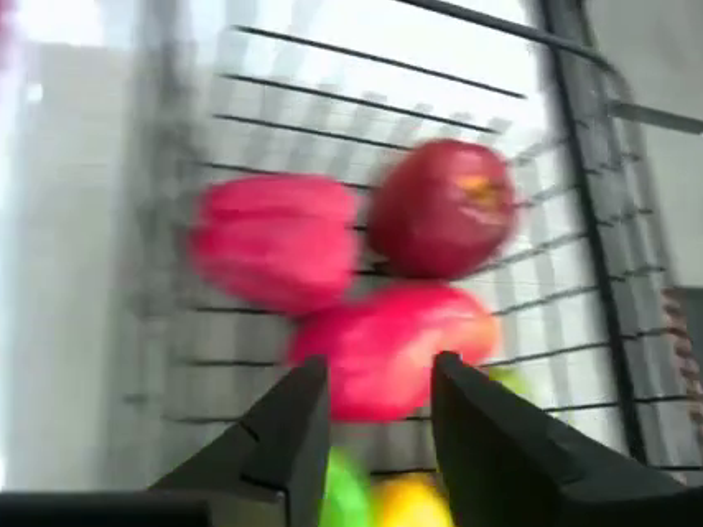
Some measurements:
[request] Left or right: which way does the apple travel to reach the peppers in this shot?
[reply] left
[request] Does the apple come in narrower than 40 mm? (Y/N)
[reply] N
